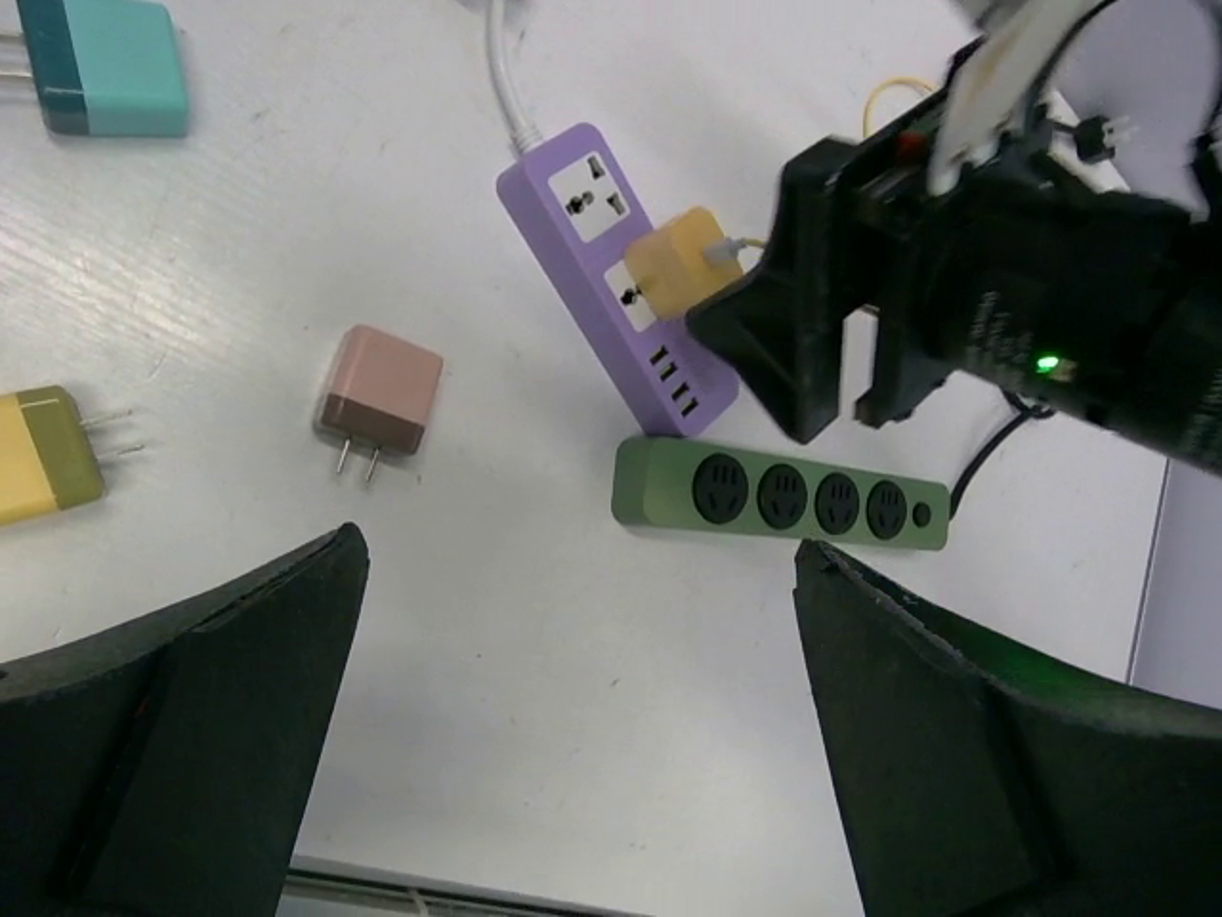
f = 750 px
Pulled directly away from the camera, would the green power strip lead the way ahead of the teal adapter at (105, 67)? yes
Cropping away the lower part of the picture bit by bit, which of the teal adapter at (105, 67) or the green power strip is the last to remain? the teal adapter
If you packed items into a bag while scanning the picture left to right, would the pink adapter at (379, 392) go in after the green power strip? no
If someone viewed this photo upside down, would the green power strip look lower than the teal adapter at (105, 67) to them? no
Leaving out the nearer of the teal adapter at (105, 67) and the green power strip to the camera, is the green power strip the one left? yes
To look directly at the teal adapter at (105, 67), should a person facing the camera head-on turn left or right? right
